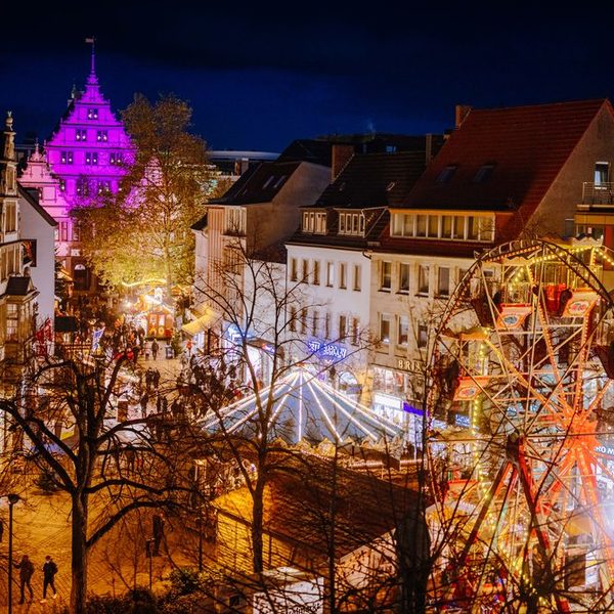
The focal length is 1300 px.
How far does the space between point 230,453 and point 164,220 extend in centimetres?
4432

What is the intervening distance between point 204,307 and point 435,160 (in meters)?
23.5

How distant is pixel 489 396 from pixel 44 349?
75.3 feet

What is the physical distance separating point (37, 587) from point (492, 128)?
28933mm

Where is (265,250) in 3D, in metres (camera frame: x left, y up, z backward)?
(2.03, 2.78, -63.78)

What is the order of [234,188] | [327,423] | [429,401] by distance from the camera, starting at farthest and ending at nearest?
1. [234,188]
2. [327,423]
3. [429,401]

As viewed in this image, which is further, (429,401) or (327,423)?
(327,423)

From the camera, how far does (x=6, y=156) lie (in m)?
50.2

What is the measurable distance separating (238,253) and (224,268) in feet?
12.4

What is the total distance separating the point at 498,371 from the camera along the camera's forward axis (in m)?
37.4

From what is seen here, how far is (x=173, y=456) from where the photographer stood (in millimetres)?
33156

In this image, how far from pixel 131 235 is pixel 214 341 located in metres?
15.2

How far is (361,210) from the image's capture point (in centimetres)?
5481

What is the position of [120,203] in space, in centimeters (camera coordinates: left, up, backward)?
(1126, 627, -7850)

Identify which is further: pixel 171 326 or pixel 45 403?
pixel 171 326

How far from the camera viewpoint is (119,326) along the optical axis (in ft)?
222

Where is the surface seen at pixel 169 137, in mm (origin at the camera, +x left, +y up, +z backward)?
(8157, 10036, -77125)

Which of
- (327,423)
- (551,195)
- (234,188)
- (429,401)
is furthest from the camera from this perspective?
(234,188)

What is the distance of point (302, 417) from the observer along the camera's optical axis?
41.2m

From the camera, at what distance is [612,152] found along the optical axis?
158 ft

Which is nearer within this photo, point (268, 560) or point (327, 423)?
point (268, 560)

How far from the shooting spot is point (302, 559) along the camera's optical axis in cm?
3017

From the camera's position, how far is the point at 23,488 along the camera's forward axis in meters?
37.6
